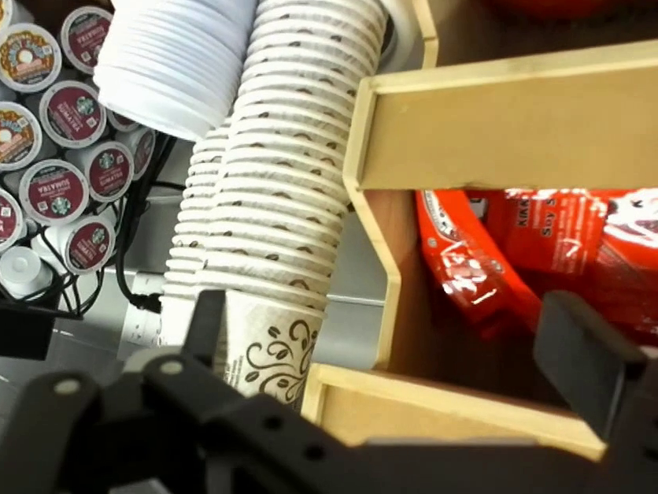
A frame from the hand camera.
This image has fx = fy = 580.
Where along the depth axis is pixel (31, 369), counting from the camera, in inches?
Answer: 34.3 in
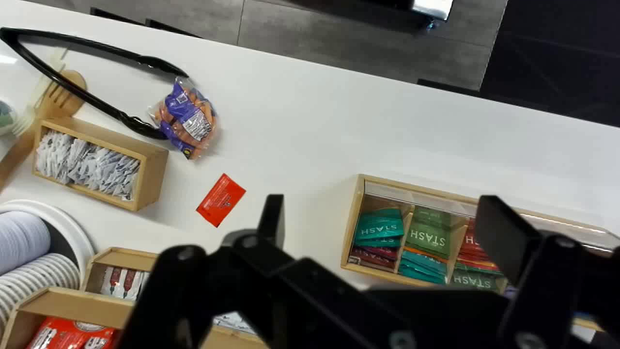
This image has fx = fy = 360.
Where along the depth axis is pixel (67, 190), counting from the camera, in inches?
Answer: 24.1 in
